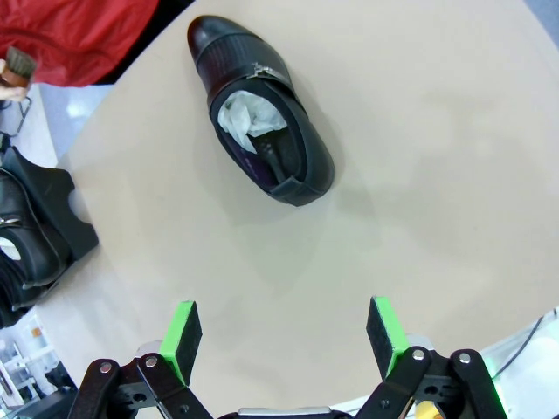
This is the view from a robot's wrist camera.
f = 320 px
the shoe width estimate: 0.086 meters
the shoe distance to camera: 0.334 meters
